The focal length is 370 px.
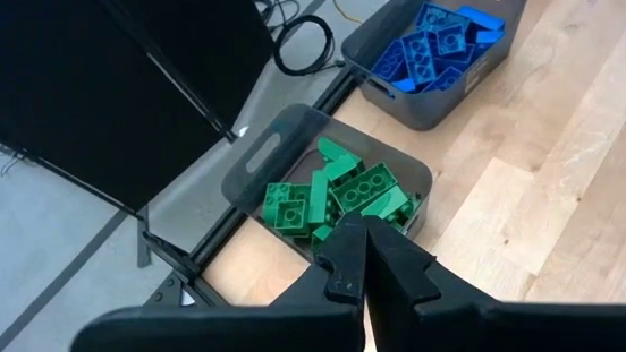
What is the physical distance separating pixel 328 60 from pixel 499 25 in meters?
1.330

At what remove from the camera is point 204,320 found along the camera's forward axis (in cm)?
3.5

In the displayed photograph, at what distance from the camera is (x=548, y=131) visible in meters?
0.400

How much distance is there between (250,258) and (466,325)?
41.9cm

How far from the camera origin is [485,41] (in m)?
0.442

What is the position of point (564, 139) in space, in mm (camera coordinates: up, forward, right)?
(40, 390, 276)

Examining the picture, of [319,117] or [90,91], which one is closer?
[319,117]

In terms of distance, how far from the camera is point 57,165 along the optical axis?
4.337ft

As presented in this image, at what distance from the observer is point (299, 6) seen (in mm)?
2022

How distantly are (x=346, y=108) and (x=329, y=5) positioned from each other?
1648 mm

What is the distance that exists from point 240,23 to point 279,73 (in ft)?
0.972

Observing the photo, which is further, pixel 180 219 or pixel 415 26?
pixel 180 219

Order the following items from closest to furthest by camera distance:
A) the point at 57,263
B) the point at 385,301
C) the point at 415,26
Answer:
the point at 385,301, the point at 415,26, the point at 57,263

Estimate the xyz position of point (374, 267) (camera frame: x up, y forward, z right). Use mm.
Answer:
(-21, 83, 14)

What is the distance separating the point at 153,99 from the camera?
54.28 inches

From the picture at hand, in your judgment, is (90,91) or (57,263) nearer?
(90,91)

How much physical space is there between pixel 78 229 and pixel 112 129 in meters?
0.703

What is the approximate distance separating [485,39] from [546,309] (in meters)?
0.487

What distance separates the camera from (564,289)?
1.074ft

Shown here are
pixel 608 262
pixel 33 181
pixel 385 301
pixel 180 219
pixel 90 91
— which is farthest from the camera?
pixel 33 181

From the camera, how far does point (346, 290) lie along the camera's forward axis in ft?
0.208

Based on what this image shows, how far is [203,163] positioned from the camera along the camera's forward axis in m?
1.680

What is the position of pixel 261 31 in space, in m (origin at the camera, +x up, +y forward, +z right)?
(0.681, 1.727, -0.241)
